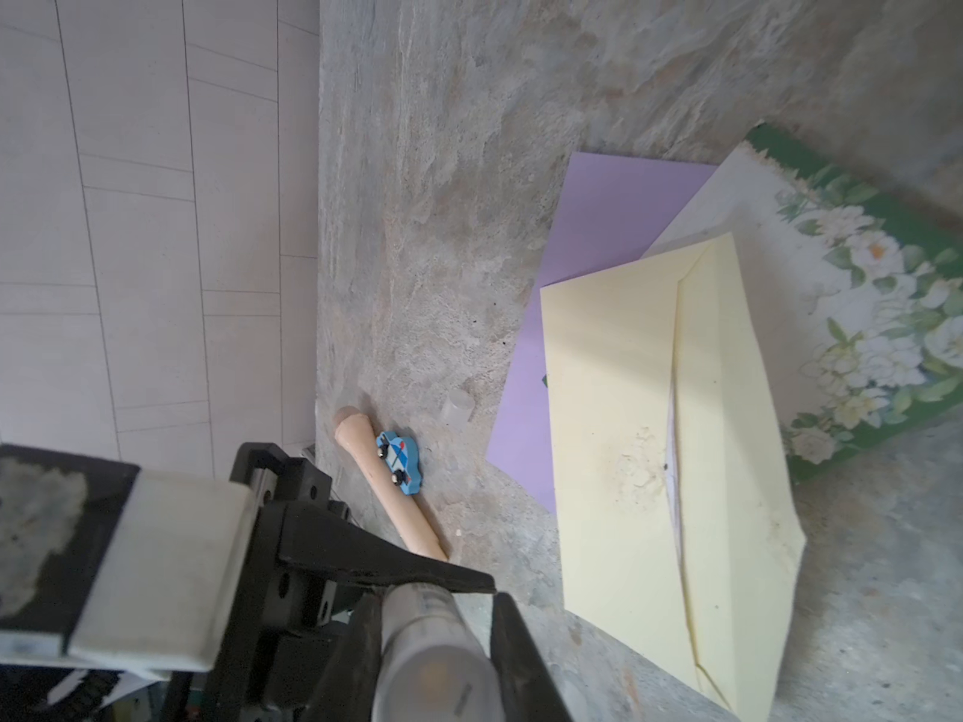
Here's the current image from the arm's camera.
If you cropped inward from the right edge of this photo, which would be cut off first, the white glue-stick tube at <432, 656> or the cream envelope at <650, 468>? the cream envelope
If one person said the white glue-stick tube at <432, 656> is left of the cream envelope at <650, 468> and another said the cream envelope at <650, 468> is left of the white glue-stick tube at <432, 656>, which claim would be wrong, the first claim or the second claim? the second claim
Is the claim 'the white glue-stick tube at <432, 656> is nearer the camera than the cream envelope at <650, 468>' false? no
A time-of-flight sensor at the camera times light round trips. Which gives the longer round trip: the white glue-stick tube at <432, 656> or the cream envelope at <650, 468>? the cream envelope
